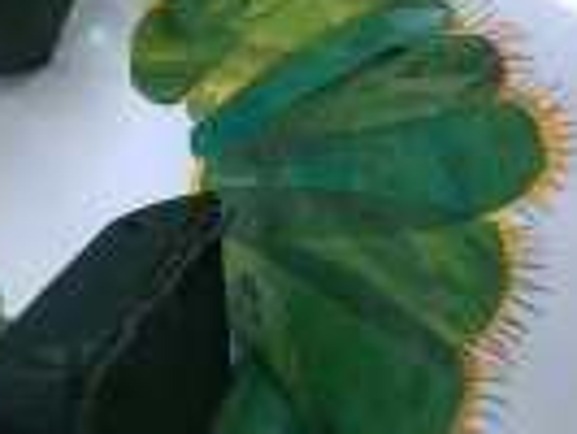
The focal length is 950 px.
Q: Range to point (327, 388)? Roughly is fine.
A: That's 10 centimeters.
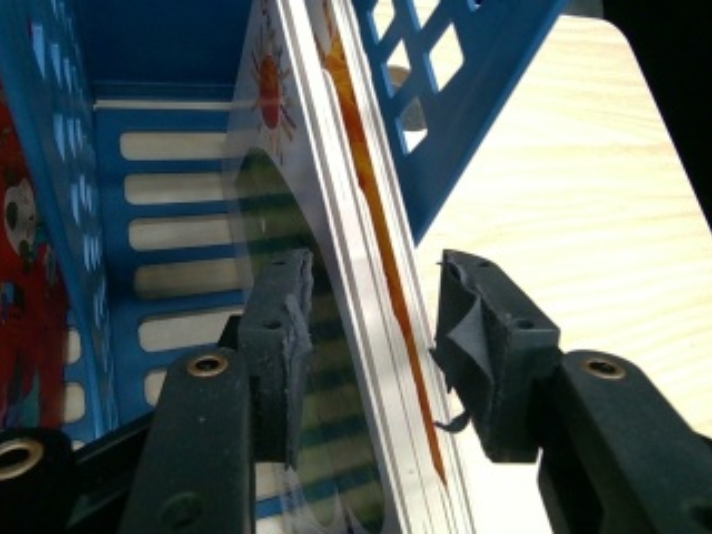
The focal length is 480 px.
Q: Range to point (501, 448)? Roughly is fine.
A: That's 8 centimeters.
